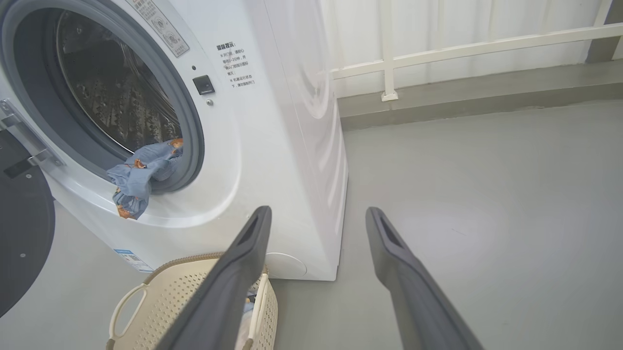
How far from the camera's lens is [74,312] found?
68.1 cm

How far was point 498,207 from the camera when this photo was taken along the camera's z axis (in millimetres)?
610

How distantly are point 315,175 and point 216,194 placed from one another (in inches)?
7.24

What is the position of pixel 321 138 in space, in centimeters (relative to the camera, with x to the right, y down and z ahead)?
(2.4, -11.4, 49.1)

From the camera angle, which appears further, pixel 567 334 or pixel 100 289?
pixel 100 289

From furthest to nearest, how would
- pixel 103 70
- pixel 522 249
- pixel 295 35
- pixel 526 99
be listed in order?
pixel 526 99
pixel 103 70
pixel 522 249
pixel 295 35

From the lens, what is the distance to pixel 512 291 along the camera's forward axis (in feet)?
1.492

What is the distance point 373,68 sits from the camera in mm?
1086

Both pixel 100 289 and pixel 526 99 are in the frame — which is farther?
pixel 526 99

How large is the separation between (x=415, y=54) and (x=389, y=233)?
4.039 feet

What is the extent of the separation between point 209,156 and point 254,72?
174mm

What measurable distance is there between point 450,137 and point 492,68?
534mm

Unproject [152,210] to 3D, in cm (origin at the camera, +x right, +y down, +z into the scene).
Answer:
(-33.9, 3.5, 50.9)

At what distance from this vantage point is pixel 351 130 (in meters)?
1.140

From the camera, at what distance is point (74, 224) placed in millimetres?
1102

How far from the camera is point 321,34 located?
0.553 m

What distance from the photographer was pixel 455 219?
2.024 ft

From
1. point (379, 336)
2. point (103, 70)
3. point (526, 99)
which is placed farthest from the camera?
point (526, 99)

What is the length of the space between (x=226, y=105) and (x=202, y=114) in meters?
0.046

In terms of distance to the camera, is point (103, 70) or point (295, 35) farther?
point (103, 70)

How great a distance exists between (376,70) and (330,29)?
0.276 metres

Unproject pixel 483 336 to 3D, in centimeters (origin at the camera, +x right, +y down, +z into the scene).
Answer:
(30.6, 25.0, 40.6)

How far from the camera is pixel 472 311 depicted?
447mm
